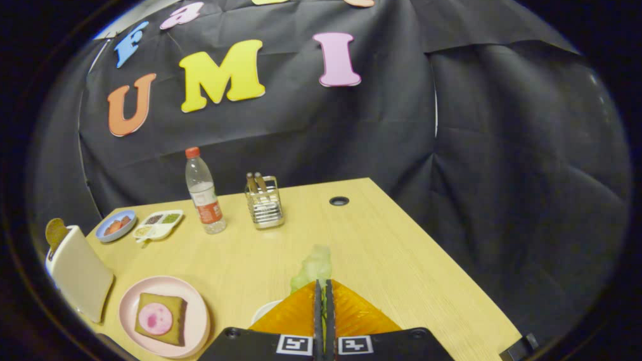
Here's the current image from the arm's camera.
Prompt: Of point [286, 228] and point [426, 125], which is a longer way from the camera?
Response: point [426, 125]

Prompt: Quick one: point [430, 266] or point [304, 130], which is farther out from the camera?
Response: point [304, 130]

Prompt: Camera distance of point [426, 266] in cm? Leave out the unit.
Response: 30.0

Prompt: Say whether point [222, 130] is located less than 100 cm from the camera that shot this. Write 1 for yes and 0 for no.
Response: 1

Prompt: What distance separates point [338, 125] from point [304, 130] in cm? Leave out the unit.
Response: 13.8

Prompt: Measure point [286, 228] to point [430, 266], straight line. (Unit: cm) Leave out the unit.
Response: 33.0

